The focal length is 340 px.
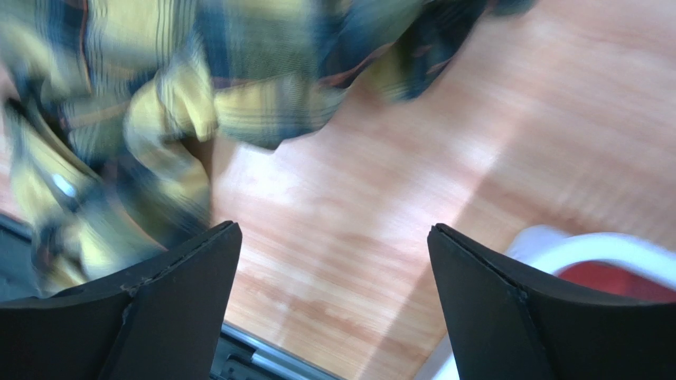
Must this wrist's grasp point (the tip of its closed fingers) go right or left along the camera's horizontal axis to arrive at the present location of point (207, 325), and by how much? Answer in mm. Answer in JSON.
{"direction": "left", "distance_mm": 42}

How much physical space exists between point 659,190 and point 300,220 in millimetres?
282

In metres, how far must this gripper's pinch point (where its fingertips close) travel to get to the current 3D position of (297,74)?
0.111

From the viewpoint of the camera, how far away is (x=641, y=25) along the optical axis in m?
0.222

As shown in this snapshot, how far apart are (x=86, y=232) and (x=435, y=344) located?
1.139ft

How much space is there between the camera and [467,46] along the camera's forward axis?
0.803 feet

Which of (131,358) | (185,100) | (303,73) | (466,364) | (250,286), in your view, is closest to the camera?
(131,358)

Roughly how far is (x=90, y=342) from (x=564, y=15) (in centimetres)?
29.8

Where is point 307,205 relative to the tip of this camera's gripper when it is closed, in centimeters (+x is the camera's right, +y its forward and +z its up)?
(-2.3, 16.0, 0.3)

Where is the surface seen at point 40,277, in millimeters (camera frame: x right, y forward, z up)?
(-310, 357, -94)

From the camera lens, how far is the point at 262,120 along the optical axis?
0.733ft

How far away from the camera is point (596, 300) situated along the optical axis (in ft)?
0.203

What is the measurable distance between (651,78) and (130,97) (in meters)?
0.390

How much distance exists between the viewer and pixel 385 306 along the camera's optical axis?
1.077 ft

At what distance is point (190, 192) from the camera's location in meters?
0.314

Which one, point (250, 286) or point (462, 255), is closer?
point (462, 255)

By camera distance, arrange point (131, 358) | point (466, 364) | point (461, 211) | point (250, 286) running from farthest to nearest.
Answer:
point (250, 286) → point (461, 211) → point (466, 364) → point (131, 358)

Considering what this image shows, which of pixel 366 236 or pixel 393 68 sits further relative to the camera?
pixel 366 236

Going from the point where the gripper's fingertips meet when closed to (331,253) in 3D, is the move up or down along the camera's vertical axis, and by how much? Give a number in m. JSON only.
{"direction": "down", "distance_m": 0.044}

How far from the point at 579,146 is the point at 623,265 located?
11.1cm

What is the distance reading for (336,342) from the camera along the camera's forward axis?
0.354 m

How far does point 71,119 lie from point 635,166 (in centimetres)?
45.1

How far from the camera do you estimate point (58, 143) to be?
0.969 feet

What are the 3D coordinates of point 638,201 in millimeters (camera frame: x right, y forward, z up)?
(232, 257, -9)

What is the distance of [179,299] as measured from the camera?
0.094 metres

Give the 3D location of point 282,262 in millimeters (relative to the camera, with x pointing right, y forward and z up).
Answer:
(-50, 334, -72)

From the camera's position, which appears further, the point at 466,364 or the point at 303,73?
the point at 303,73
